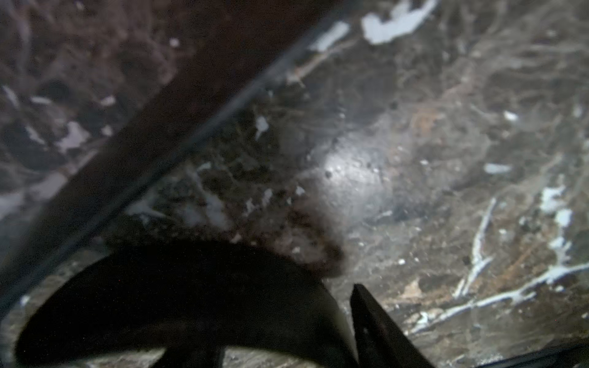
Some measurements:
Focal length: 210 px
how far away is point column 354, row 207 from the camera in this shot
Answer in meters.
0.086 m
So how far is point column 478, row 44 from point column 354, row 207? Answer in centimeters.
6.4 cm
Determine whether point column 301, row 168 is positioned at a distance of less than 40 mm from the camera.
No
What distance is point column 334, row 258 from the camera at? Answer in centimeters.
9.7 cm
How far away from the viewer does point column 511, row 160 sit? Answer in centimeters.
8.8 cm
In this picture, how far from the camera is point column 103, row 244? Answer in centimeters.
7.6 cm
